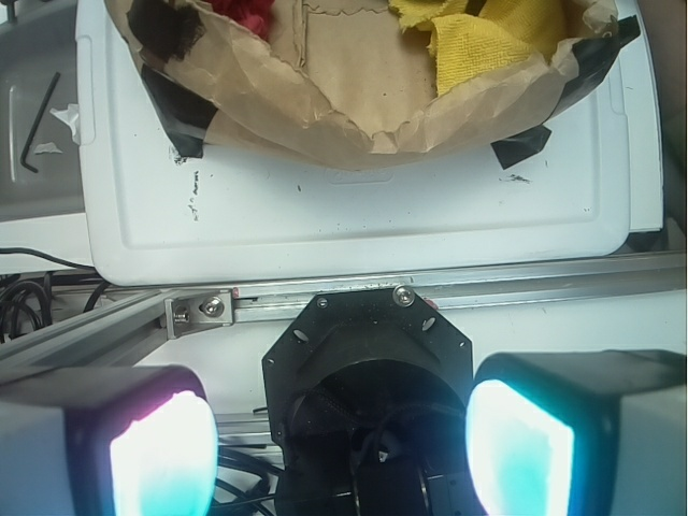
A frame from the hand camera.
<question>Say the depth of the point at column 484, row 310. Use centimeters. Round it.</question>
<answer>28 centimeters</answer>
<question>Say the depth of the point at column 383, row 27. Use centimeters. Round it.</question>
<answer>27 centimeters</answer>
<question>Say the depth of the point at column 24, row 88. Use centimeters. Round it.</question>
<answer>28 centimeters</answer>
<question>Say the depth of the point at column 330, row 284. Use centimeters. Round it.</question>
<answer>28 centimeters</answer>
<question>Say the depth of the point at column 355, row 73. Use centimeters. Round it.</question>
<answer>27 centimeters</answer>
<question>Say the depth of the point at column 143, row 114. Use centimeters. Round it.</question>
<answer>27 centimeters</answer>
